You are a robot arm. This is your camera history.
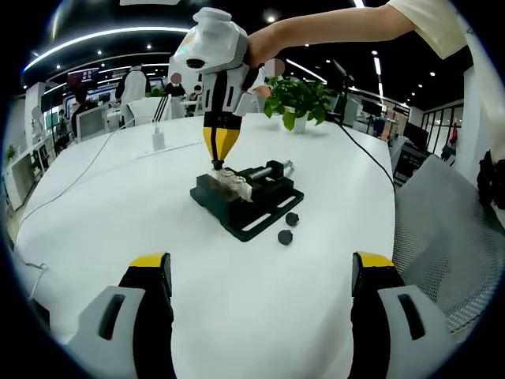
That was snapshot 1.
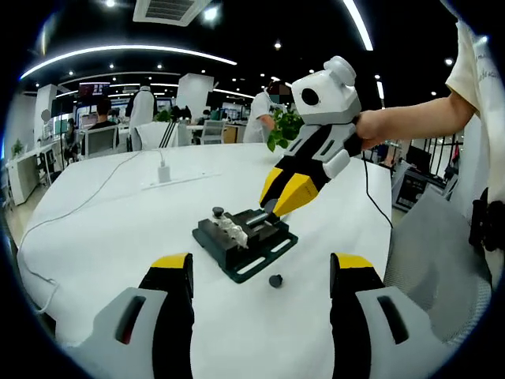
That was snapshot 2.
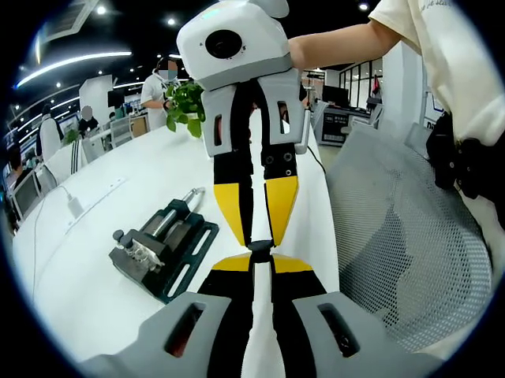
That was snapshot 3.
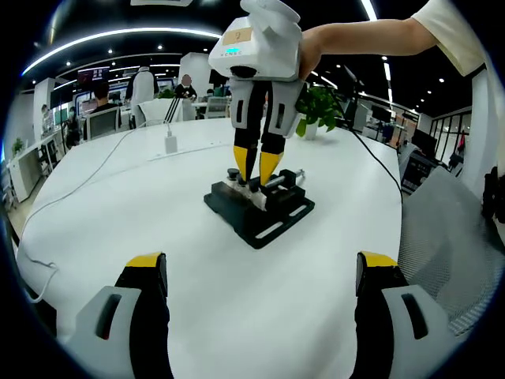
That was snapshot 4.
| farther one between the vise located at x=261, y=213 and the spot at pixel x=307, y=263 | vise located at x=261, y=213 |
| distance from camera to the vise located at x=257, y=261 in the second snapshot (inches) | 9.5 |
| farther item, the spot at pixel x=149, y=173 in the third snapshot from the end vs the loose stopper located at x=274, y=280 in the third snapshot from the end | spot at pixel x=149, y=173 in the third snapshot from the end |
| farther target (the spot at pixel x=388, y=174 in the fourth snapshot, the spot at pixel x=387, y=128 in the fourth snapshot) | spot at pixel x=387, y=128 in the fourth snapshot |
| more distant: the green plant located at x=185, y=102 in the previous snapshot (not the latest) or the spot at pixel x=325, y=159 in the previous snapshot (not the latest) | spot at pixel x=325, y=159 in the previous snapshot (not the latest) |
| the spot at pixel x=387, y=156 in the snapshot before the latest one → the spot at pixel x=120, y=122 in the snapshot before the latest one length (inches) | 133.6 |
